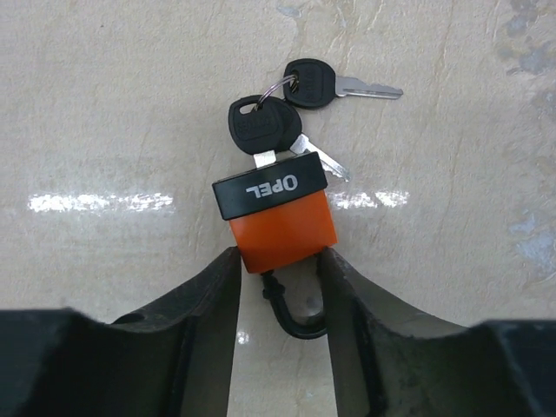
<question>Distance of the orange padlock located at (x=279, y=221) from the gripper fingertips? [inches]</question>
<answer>0.6in.</answer>
